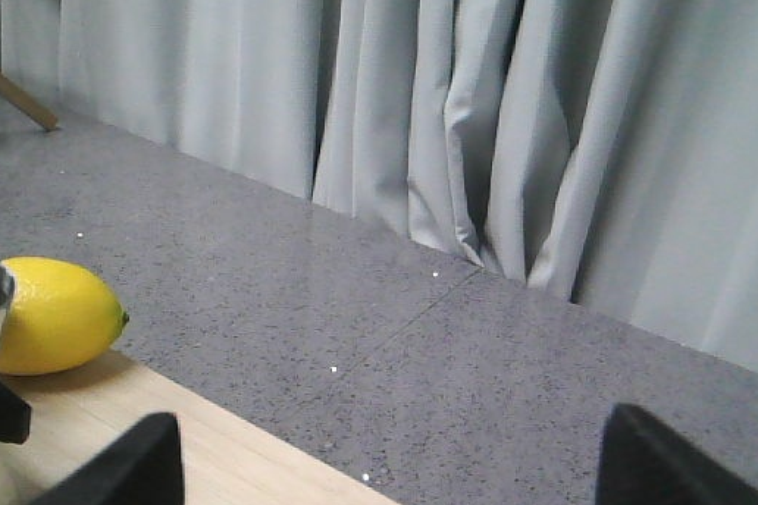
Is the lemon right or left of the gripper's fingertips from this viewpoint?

Left.

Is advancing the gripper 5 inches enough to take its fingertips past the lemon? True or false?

False.

